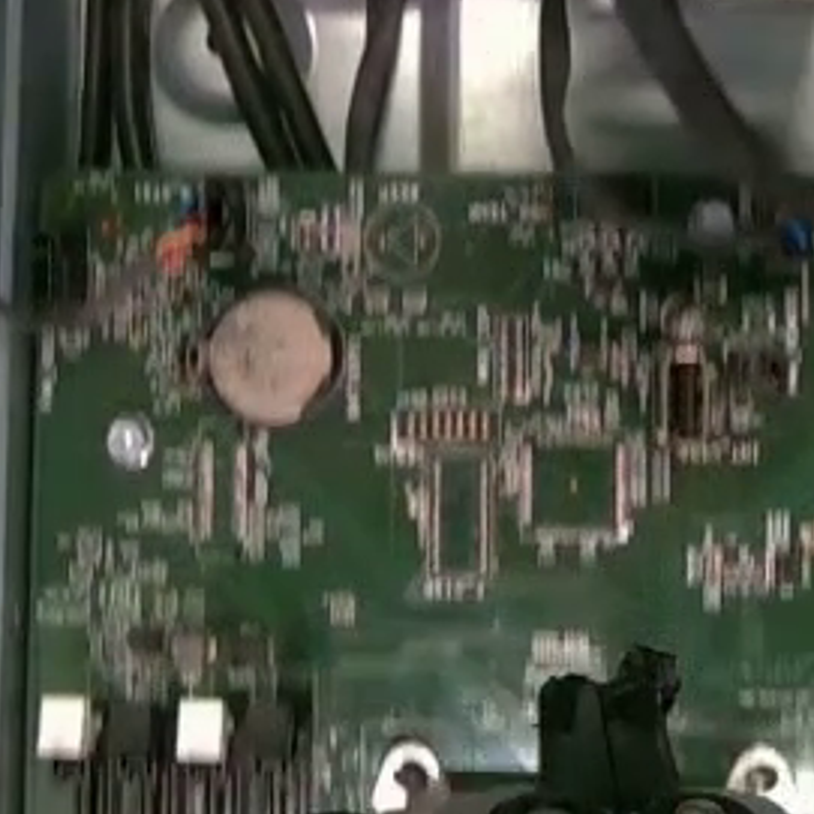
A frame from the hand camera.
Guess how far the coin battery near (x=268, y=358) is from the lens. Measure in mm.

192 millimeters

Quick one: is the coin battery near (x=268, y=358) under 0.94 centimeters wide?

no

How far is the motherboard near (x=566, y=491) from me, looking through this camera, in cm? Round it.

20 centimeters

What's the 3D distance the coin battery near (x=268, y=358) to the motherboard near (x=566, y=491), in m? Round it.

0.05 meters

